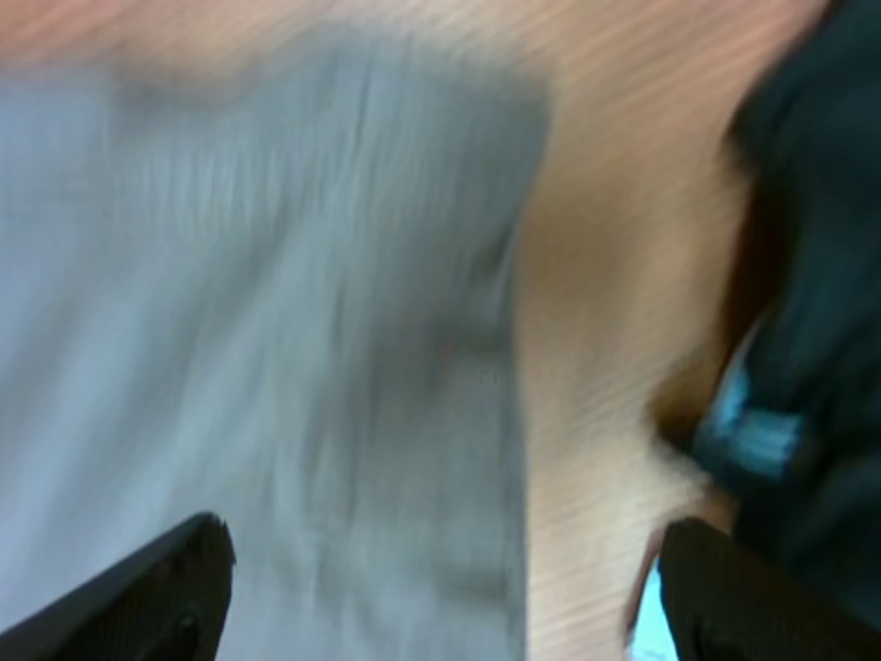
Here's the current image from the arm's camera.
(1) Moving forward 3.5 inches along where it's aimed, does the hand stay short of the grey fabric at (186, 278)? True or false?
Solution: true
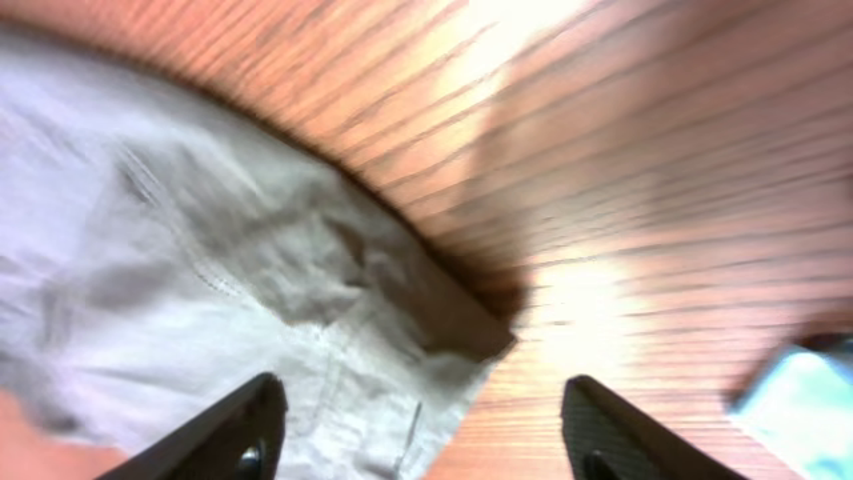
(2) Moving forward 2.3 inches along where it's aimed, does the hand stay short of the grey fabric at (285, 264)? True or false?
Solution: true
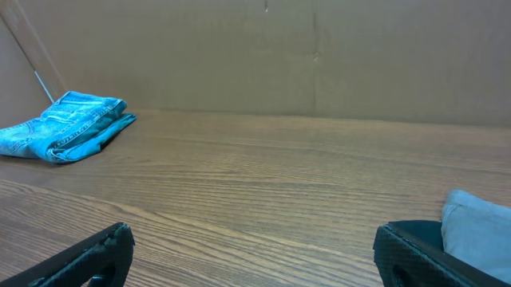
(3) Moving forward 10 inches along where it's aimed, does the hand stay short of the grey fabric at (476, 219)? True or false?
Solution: false
